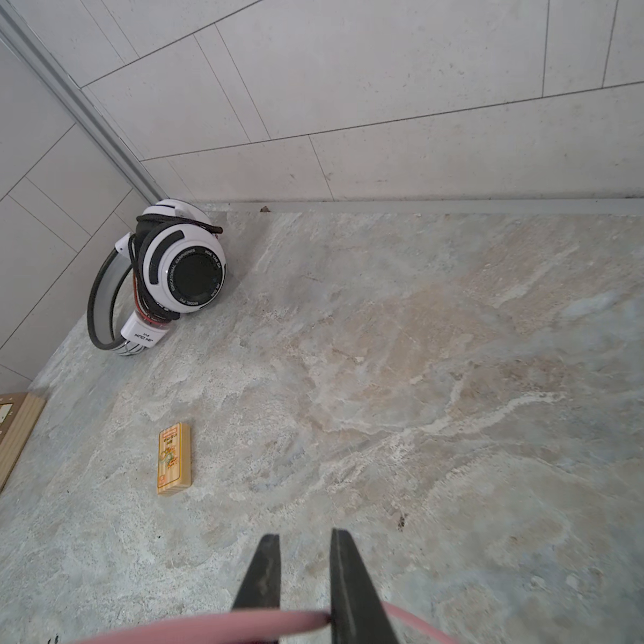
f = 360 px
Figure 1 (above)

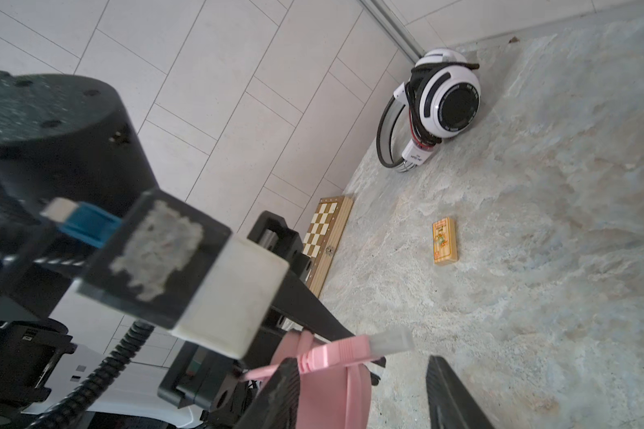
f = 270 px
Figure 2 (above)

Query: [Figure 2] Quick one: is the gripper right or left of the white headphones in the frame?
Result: left
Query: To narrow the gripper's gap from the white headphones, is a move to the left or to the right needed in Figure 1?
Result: left
